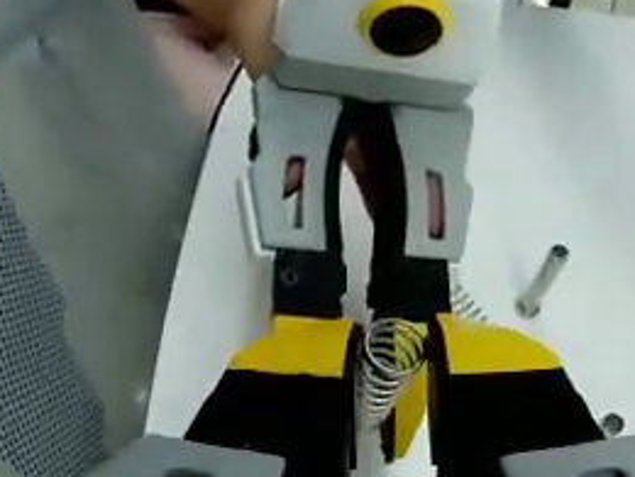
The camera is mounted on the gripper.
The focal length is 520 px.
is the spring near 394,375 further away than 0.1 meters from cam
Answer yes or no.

Yes.

